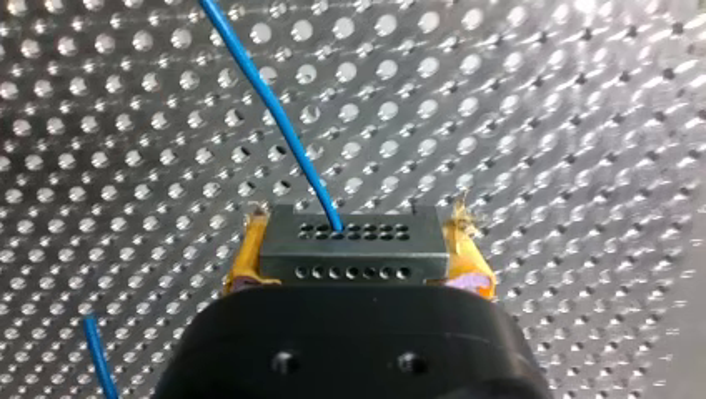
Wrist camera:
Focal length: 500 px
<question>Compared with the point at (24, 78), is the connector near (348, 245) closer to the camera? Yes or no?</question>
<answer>Yes</answer>
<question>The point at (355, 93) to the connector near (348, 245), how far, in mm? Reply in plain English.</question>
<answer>As the crow flies, the point at (355, 93) to the connector near (348, 245) is 149 mm.</answer>
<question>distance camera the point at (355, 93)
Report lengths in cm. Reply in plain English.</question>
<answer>The range from the camera to the point at (355, 93) is 25.1 cm.</answer>
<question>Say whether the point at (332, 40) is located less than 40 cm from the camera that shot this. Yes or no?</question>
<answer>Yes</answer>
